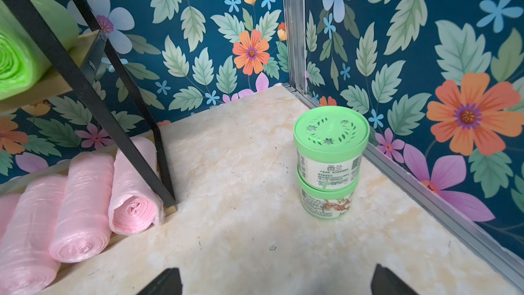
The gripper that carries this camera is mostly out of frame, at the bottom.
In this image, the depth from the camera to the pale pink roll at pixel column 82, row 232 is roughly 21 cm.
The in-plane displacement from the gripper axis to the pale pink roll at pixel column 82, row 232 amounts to 20 cm left and 7 cm down.
